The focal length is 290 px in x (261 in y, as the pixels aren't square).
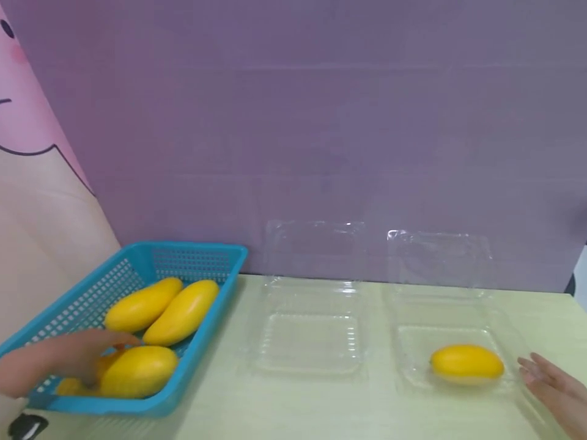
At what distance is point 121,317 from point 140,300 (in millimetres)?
40

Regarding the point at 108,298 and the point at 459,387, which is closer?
the point at 459,387

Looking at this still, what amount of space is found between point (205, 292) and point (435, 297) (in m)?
0.448

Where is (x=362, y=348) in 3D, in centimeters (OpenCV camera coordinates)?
(12.0, 24.9, 49.8)

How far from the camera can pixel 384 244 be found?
0.583 meters

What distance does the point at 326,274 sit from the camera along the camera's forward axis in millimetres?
607

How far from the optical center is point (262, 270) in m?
0.666

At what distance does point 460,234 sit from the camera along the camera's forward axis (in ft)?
1.841

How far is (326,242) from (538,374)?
1.353 ft

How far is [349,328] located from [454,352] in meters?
0.184

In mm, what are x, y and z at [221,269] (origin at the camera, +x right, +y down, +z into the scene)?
(-154, 117, 654)

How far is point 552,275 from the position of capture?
0.552 meters

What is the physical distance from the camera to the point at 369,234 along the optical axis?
0.595 m

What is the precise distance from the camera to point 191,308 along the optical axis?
54.4cm

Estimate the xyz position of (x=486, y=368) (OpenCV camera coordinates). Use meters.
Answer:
(0.295, 0.253, 0.414)

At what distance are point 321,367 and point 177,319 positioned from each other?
26.3 cm

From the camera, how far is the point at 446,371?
420 mm

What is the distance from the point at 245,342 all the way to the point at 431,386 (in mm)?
317

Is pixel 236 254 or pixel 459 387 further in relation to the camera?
pixel 236 254

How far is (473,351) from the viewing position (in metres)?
0.422
